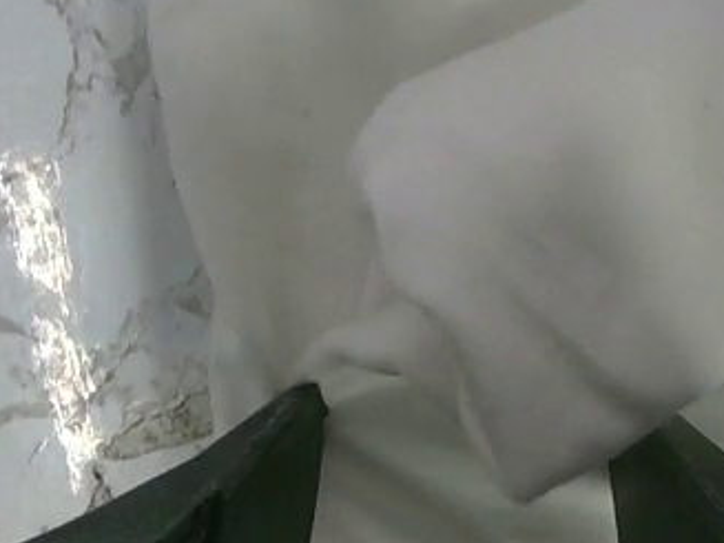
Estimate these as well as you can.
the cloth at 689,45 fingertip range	3in
